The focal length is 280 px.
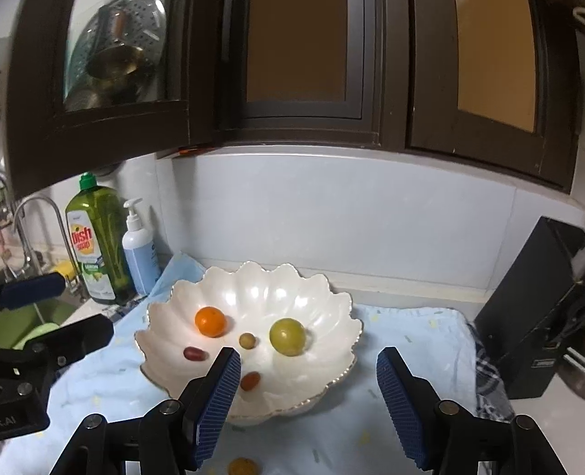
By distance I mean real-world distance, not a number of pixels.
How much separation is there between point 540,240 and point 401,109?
27.9cm

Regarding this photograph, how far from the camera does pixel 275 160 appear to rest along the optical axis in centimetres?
39.9

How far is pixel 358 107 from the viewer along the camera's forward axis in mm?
473

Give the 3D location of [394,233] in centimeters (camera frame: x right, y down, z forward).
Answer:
(15.2, -0.9, 40.1)

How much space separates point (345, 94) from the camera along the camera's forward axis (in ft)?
1.552

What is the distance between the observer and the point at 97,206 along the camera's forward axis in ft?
1.291

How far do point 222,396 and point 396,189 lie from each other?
35.9 cm

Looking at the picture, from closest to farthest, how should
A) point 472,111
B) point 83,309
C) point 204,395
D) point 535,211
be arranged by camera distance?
point 204,395
point 535,211
point 472,111
point 83,309

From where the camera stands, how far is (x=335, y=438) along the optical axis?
0.234 m

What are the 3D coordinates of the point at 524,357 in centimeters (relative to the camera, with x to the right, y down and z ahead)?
(28.1, 13.4, 22.9)

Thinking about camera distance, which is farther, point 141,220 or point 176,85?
point 141,220

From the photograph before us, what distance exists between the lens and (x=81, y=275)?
0.438 metres

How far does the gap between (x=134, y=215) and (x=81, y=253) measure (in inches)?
5.12

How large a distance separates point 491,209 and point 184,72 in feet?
1.647

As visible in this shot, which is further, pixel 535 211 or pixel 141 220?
pixel 141 220

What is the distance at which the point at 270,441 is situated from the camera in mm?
232

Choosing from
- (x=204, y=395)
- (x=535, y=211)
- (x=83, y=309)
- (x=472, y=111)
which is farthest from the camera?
(x=83, y=309)

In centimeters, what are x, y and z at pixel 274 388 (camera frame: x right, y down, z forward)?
(-2.3, 17.5, 29.5)

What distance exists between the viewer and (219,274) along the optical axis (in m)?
0.438

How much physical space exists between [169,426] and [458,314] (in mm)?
422

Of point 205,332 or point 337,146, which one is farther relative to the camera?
point 337,146

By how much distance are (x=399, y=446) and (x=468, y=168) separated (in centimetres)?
39.6

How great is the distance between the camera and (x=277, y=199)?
42.3 cm
